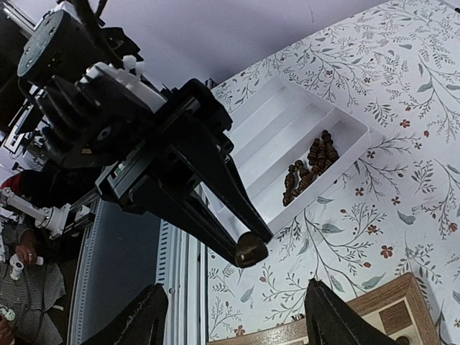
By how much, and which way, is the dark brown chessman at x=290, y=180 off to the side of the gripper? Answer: Right: 9.1 cm.
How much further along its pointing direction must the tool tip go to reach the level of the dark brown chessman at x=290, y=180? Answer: About 26.7 cm.
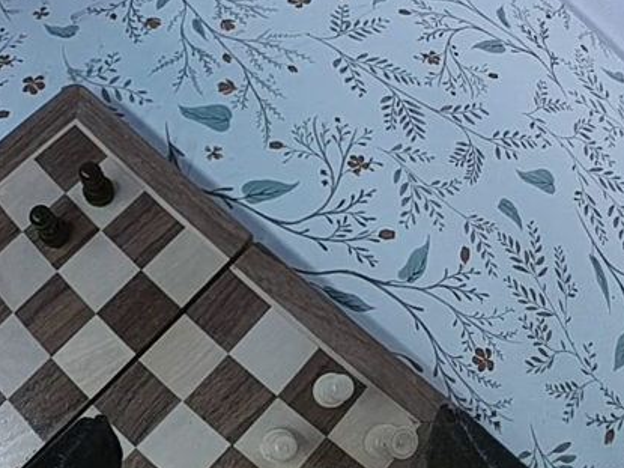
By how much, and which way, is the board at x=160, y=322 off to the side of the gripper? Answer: Left: 4.9 cm.
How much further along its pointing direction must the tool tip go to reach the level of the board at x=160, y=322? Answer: About 11.7 cm.
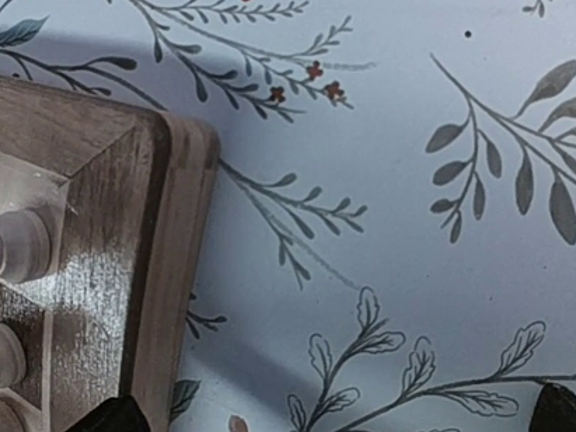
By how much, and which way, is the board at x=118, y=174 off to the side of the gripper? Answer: Left: 4.5 cm.
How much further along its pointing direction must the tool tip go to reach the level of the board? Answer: About 2.2 cm.
